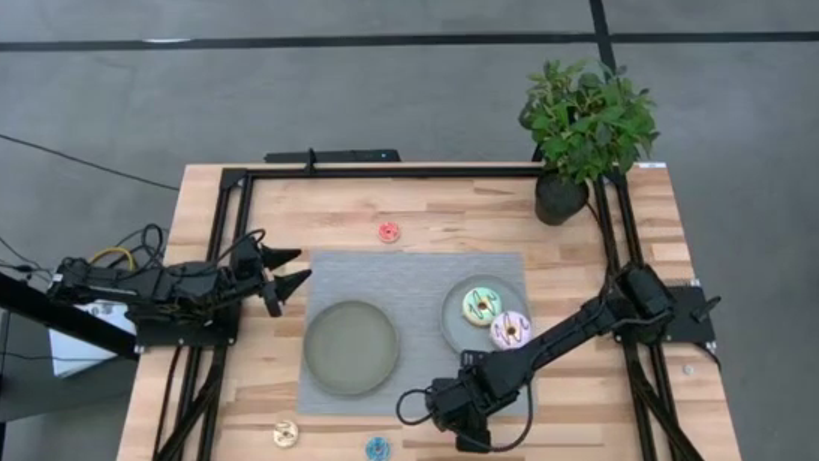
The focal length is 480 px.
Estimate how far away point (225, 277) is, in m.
0.861
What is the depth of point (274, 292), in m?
0.828
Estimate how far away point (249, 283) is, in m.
0.866
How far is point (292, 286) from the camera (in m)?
0.892
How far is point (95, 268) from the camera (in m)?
0.861
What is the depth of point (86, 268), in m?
0.861
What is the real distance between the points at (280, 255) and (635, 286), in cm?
63.4
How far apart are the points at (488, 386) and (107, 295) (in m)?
0.736
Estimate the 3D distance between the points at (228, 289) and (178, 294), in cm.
8.0
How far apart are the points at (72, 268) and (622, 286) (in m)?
0.936
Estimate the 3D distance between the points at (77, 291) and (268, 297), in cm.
38.3
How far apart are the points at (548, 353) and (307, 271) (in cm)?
46.0
